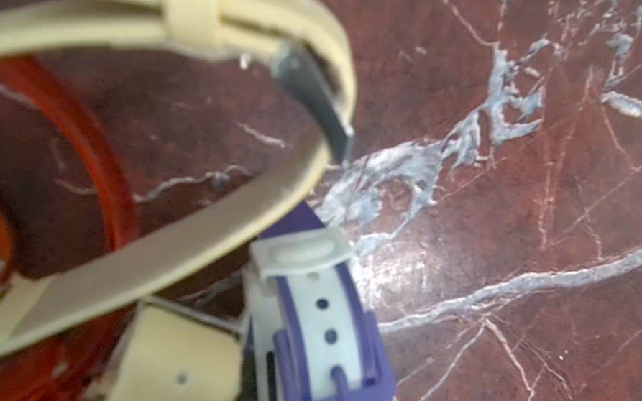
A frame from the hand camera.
Can you tell how much farther the camera is from the point at (623,313) than from the point at (175,104)? (in inches) Just the number. Answer: 2.2
Could you check which is nearer to the camera, the point at (148,105) or the point at (428,103)? Answer: point at (148,105)
In this picture, how far from the camera is the point at (631,218)? (in inches) Just the number. Answer: 5.9
Estimate depth: the point at (504,169). (in inches) Just the number. Answer: 5.1
how far away is the point at (599,275) from the camera in this shot
(in inches) Just the number. Answer: 5.9
How much distance lies between the point at (631,218) and the point at (504,169), point to point? (in inches) Just the number. Answer: 2.1
